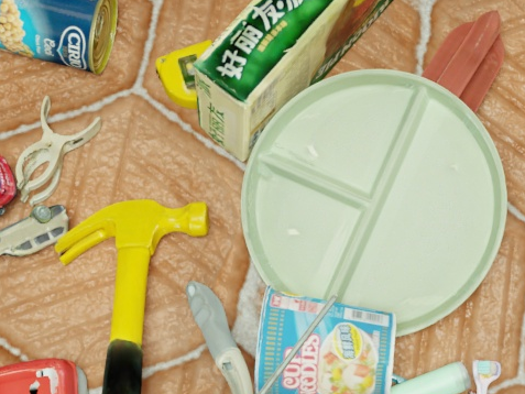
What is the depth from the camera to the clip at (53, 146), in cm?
89.1
